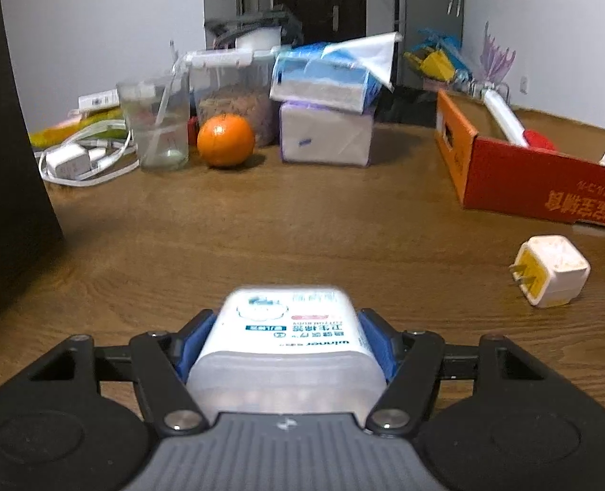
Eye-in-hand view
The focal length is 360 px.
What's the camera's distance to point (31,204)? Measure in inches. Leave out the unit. 9.1
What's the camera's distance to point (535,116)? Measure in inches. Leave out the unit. 16.7
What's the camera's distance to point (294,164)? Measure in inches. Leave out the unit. 15.4
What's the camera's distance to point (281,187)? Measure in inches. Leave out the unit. 13.5
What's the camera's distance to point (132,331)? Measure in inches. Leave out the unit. 7.5
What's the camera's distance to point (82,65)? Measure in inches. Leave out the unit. 89.8
